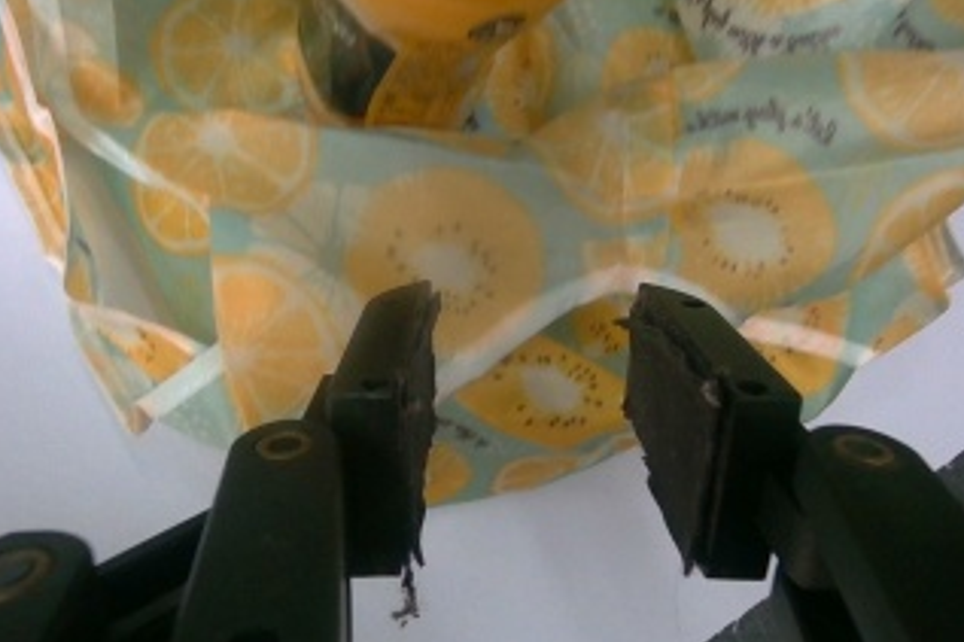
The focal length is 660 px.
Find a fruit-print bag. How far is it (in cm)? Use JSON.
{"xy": [761, 104], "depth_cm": 16.8}
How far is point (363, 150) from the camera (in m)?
0.16
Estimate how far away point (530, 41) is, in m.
0.23
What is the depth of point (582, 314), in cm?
18.6
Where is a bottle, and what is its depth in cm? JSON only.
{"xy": [418, 10], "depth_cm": 11.2}
